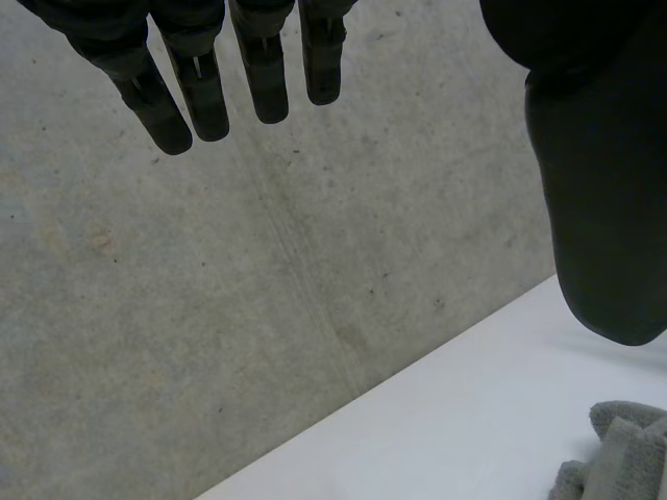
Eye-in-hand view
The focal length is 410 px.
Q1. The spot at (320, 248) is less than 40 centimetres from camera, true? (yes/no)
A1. No

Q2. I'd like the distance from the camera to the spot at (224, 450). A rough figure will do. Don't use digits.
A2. Sixty-four centimetres

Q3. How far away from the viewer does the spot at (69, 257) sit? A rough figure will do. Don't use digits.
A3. Fifty-seven centimetres

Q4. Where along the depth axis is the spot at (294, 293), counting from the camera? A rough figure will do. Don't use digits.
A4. Sixty-eight centimetres

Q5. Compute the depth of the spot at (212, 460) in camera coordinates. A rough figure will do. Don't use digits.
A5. Sixty-three centimetres

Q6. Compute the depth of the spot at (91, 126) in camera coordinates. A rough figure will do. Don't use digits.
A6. Fifty-nine centimetres

